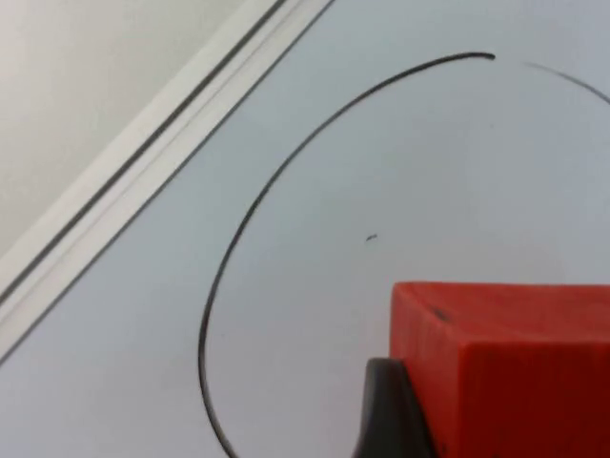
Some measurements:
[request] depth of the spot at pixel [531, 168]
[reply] It's 0.158 metres away.
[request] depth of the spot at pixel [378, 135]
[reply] It's 0.158 metres away.
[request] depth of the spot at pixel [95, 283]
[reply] It's 0.148 metres away.
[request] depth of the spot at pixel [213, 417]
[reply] It's 0.142 metres away.
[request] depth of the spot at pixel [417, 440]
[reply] It's 0.084 metres away.
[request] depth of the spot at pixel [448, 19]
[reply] It's 0.166 metres away.
